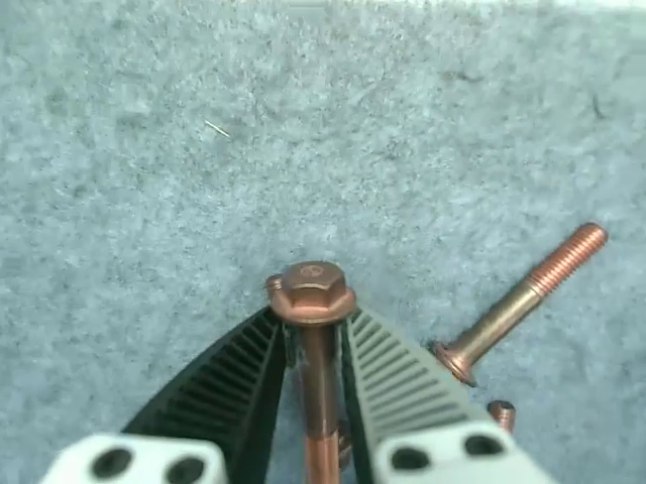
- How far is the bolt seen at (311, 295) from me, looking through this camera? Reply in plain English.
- That's 11.3 centimeters.
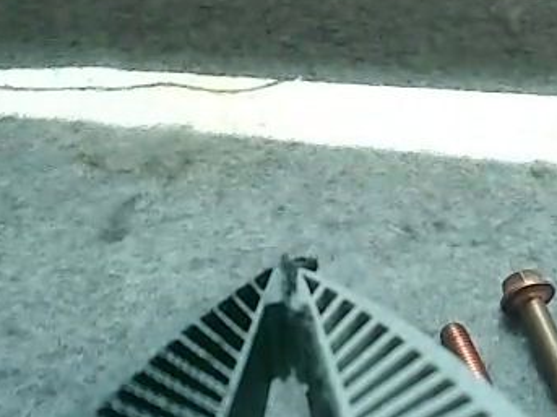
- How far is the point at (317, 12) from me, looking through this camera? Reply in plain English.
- That's 43.3 centimeters.
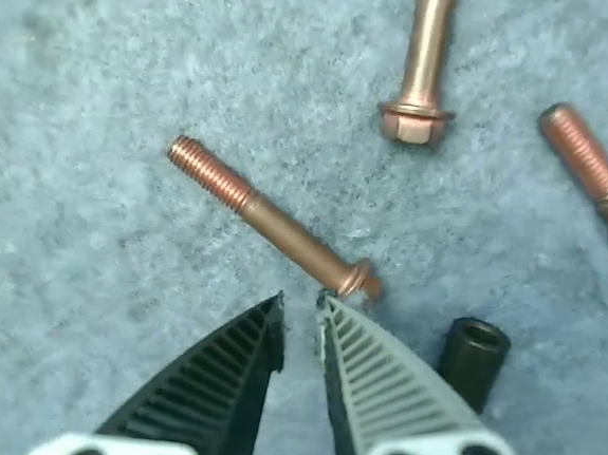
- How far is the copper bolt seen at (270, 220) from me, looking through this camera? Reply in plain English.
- That's 14.1 centimeters.
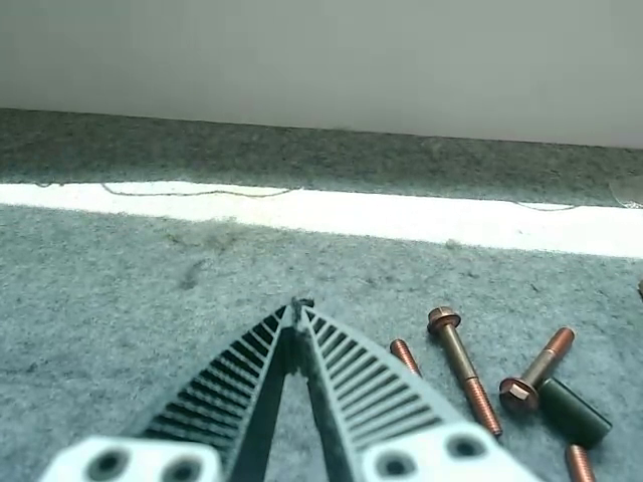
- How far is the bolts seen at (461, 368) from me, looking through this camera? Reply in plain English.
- That's 25.0 centimeters.
